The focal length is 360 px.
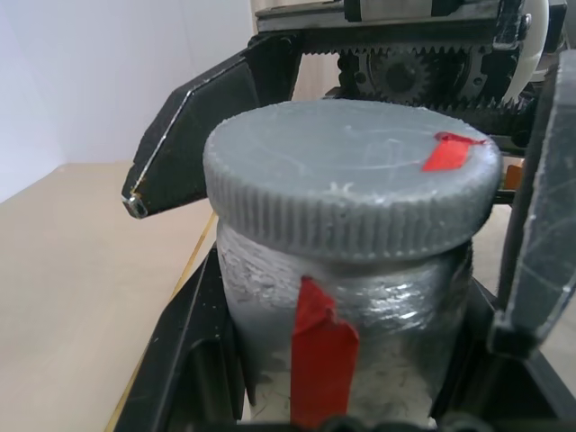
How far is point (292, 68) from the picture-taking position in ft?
0.361

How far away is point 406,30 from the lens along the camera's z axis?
9.0 cm

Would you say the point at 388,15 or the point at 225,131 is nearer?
the point at 225,131

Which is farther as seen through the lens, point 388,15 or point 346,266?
point 388,15

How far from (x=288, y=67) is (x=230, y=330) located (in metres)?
0.081

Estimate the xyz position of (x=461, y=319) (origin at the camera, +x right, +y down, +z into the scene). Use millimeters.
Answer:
(29, 18, 60)

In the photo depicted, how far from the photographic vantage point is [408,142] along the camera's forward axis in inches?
2.30

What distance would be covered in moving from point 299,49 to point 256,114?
0.171ft

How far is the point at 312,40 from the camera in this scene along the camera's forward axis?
0.103m

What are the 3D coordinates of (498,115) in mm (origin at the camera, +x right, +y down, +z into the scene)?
(55, -27, 91)

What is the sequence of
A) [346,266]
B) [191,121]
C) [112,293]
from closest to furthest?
[346,266] < [191,121] < [112,293]

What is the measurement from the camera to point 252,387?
6.7cm

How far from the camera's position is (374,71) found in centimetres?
10.3

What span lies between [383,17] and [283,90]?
0.114 feet

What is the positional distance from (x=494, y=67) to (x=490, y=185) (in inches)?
2.07

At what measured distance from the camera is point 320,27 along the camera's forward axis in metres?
0.101

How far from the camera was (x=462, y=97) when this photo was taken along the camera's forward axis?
0.315 feet

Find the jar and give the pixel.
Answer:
[346, 338]
